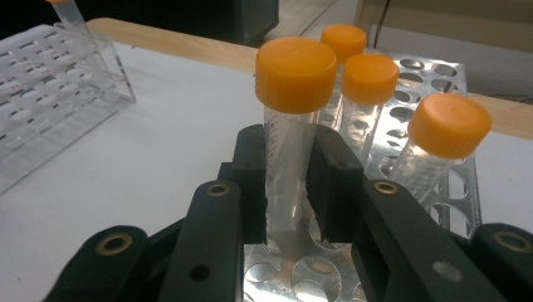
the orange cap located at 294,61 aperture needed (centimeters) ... 1.7
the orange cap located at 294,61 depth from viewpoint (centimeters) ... 5.9
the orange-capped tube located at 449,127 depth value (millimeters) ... 80
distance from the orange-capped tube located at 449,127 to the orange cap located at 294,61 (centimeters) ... 5.4
